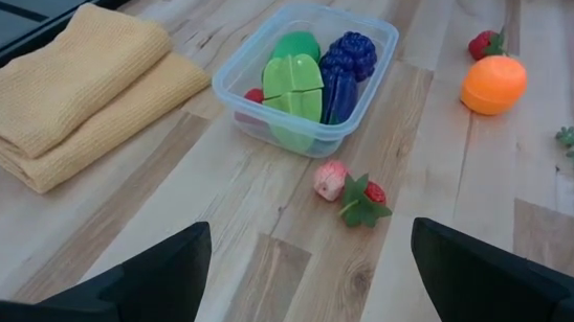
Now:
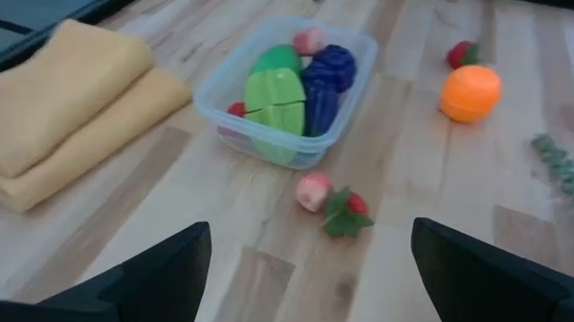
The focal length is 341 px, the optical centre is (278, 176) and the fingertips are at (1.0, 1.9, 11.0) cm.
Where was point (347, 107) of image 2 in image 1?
[366, 95]
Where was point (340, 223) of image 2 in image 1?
[358, 212]
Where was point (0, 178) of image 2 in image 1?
[20, 159]
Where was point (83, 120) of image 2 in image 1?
[101, 104]
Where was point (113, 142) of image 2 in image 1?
[131, 126]
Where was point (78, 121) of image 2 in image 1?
[96, 105]
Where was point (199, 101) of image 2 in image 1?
[217, 87]
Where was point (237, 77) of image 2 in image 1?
[255, 63]
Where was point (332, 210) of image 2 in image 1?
[349, 199]
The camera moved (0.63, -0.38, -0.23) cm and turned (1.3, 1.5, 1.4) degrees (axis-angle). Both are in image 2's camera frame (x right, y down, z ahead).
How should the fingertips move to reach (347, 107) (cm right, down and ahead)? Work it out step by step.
In image 1: (366, 95)
Lens distortion: small
With the camera's turn undone = (366, 95) rotated by (-1.3, -1.5, -1.4) degrees = (354, 102)
Shift in x = 354 - 347 = 7 px, too small to triangulate
Depth by eye ≈ 26.8 cm
Right of the camera = (x - centre x) × depth / focal length = (347 - 278) × 26.8 / 341 = 5.4 cm
Down from the camera = (y - centre y) × depth / focal length = (107 - 176) × 26.8 / 341 = -5.4 cm
From the fingertips = (right, down, depth) - fingertips = (5.4, -5.4, 26.8) - (1.0, 1.9, 11.0) = (4.4, -7.3, 15.8) cm
Is that point where the fingertips would close? no
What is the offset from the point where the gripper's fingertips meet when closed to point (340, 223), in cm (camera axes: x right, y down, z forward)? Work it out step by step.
In image 1: (358, 212)
Lens distortion: small
With the camera's turn undone = (358, 212) rotated by (-1.3, -1.5, -1.4) degrees = (350, 218)
Shift in x = 350 - 340 = 10 px
Pixels from centre = 350 - 278 = 72 px
Depth = (focal length × move right - pixels from centre × move ahead) / shift = (341 × 0.63 - 72 × (-0.23)) / 10 = (214.83 - (-16.56)) / 10 = 231.39 / 10 = 23.1 cm
Right of the camera = (x - centre x) × depth / focal length = (340 - 278) × 23.1 / 341 = 4.2 cm
Down from the camera = (y - centre y) × depth / focal length = (223 - 176) × 23.1 / 341 = 3.2 cm
From the fingertips = (right, down, depth) - fingertips = (4.2, 3.2, 23.1) - (1.0, 1.9, 11.0) = (3.2, 1.3, 12.1) cm
Is that point where the fingertips would close? no
